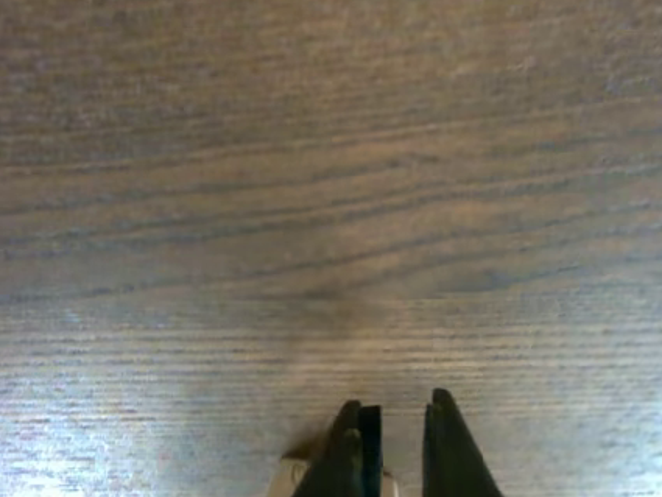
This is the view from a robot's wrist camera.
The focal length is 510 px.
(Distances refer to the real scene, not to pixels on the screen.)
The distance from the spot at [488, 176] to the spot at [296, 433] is 7.7 centimetres.
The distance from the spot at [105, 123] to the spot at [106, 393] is 6.5 centimetres.
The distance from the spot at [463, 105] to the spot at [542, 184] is 2.5 centimetres.
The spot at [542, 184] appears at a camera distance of 10.8 centimetres.
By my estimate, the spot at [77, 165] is 12.1 centimetres from the camera.
